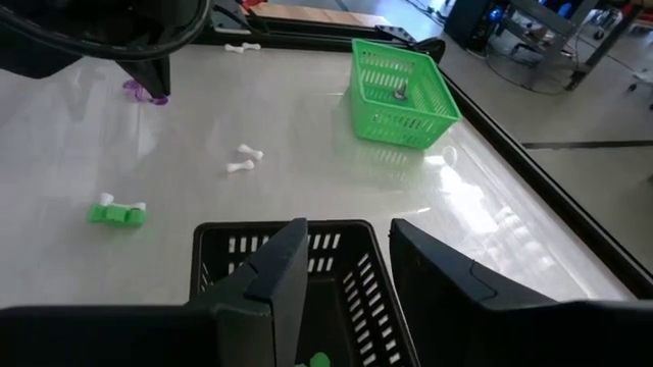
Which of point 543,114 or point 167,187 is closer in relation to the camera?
point 167,187

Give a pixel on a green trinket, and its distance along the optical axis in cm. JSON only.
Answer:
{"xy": [115, 213], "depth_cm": 23.1}

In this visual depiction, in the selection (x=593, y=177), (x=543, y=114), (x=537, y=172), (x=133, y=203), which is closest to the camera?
(x=133, y=203)

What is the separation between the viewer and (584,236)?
34.6 cm

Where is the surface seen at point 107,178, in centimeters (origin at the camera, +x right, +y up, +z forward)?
(-17.5, 0.1, 26.5)

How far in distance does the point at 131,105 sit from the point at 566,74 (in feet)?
12.502

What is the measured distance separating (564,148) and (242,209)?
2.640 m

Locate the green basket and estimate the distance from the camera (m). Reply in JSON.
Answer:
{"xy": [400, 90], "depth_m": 0.464}

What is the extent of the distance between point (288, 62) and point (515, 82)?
3083 mm

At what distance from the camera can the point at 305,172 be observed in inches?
12.71

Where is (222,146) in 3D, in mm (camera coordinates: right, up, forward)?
(-98, 33, 321)

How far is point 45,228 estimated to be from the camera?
0.225 metres

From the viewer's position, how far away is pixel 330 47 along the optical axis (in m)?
0.519

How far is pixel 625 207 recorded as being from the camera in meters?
1.917

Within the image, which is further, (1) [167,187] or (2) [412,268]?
(1) [167,187]

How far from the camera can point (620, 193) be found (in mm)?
2011

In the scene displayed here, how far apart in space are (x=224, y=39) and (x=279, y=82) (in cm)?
10.5

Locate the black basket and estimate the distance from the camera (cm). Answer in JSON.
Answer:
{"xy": [359, 297], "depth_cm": 21.9}

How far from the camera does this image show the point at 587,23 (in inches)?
117.62

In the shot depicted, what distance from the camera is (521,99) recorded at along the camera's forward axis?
2.693m
